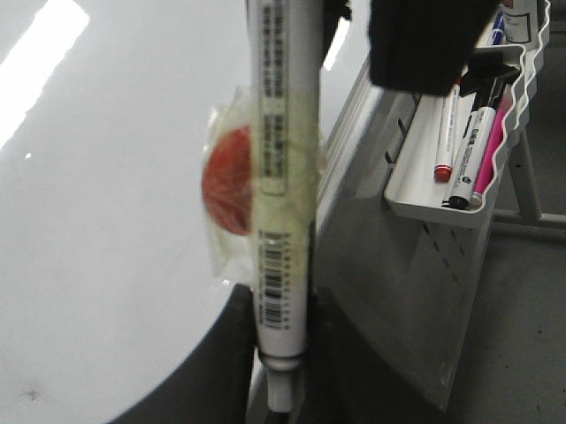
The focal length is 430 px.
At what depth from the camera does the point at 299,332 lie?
0.309 ft

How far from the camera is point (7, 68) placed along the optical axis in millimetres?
218

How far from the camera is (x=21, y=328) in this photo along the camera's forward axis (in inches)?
7.32

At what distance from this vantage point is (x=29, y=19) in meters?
0.23

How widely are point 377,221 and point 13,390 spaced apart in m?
0.29

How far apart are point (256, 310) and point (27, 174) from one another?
16.3 cm

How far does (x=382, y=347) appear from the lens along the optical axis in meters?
0.40

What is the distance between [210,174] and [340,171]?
15.8 cm

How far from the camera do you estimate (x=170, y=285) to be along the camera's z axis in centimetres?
20.5

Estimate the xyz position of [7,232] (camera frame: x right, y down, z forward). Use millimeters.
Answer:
(-123, 17, 196)

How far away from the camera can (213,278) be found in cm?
21.1

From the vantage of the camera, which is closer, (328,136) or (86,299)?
(86,299)

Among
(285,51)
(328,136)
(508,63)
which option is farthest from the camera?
(508,63)

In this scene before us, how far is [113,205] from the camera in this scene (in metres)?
0.21

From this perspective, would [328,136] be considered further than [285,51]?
Yes

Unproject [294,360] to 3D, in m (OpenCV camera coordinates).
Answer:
(0.002, 0.037, 0.096)

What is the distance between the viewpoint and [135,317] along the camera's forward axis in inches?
7.78

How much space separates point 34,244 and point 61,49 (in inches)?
4.04

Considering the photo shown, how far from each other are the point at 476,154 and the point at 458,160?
1.7 cm

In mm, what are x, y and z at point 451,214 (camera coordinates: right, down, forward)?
(139, 16, 364)

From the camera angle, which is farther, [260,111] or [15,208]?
[15,208]

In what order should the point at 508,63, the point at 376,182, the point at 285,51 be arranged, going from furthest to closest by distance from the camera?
the point at 508,63
the point at 376,182
the point at 285,51

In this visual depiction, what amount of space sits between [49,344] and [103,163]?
85 mm
